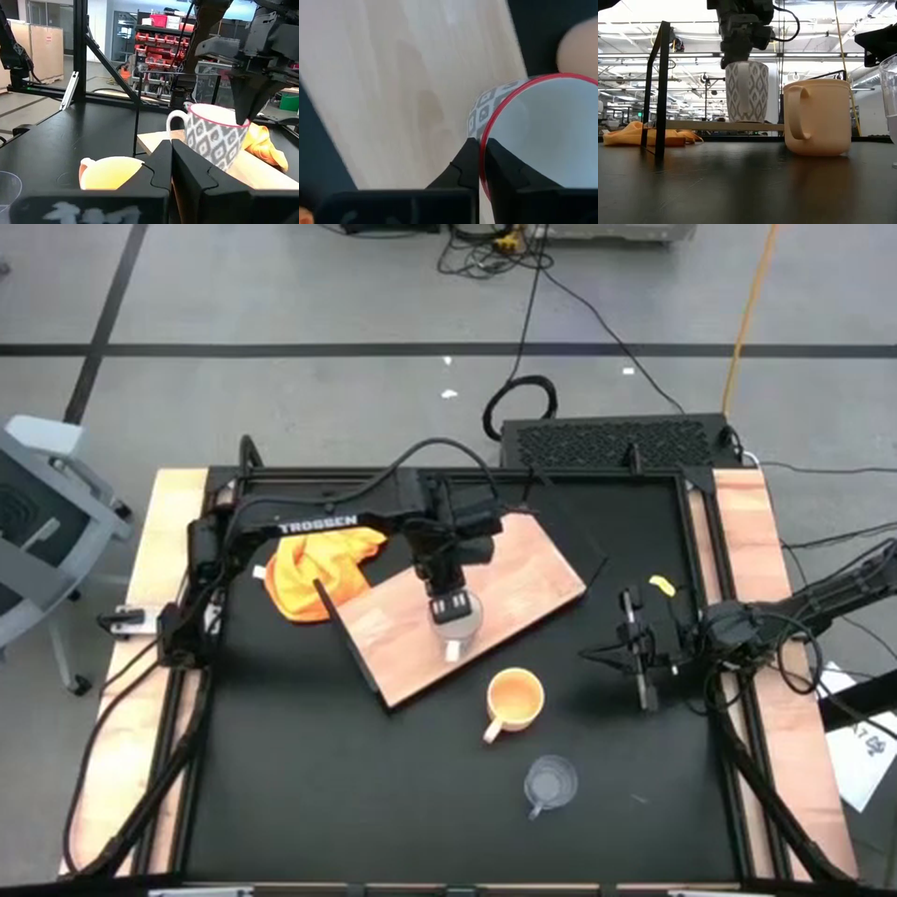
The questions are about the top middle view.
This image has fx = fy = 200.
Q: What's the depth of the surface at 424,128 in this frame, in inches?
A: It's 7.8 in away.
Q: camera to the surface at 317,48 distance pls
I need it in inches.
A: Around 7.1 in.
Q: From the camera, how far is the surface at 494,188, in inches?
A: Estimated at 3.1 in.
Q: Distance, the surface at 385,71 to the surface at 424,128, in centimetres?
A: Approximately 6.4 cm.
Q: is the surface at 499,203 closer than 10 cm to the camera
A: Yes.
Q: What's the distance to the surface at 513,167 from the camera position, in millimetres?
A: The surface at 513,167 sits about 70 mm away.
